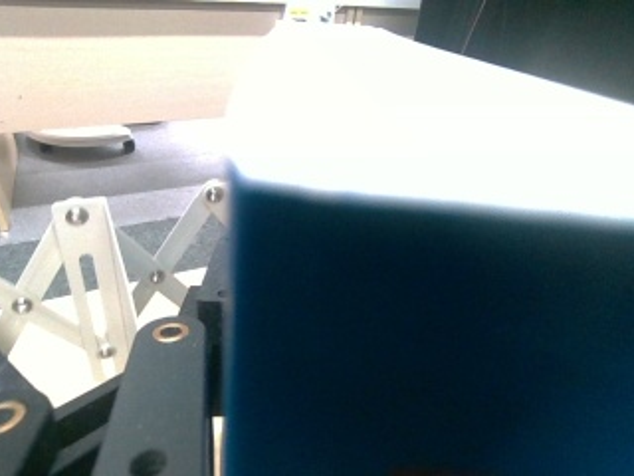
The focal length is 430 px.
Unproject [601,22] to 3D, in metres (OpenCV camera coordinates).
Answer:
(0.733, -0.559, 1.179)

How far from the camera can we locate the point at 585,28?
1214mm

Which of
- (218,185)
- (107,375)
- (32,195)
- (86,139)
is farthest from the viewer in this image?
(86,139)

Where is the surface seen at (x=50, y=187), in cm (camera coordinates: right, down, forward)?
(-100.8, -19.2, 153.4)

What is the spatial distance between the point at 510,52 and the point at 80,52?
1274 mm

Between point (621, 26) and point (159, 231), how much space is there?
1.416 m

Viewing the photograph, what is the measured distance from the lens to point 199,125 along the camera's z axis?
2.131 metres

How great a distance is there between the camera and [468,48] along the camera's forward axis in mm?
1324

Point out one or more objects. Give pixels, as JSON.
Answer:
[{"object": "rack", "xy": [86, 288]}, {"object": "book", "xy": [452, 328]}]

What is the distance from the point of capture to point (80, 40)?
111.1 centimetres

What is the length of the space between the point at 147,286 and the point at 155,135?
1.933 metres

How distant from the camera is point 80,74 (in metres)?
1.159

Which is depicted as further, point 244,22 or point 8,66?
point 244,22

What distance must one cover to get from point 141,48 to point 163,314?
1.114 metres

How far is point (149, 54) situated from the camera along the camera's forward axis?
1.215 m

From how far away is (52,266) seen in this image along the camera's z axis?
0.204 meters

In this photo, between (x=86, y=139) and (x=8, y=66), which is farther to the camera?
(x=86, y=139)

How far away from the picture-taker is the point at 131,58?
3.936ft
